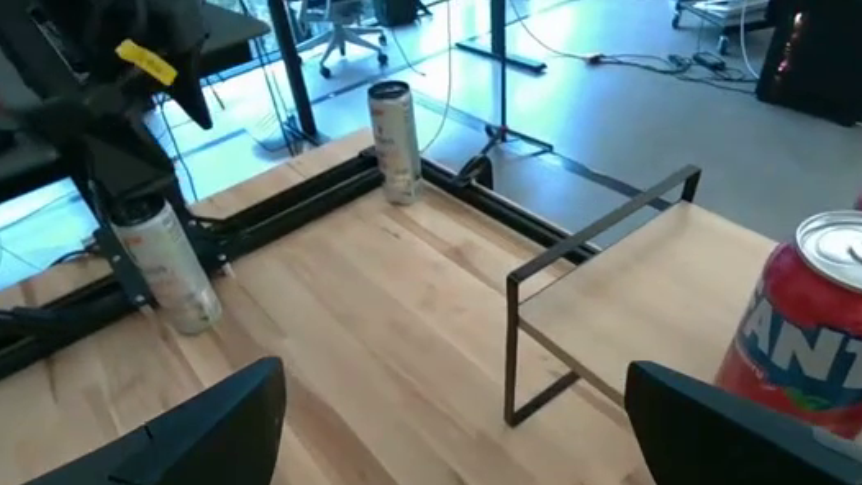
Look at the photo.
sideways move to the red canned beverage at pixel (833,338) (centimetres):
right: 15
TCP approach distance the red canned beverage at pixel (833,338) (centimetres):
9
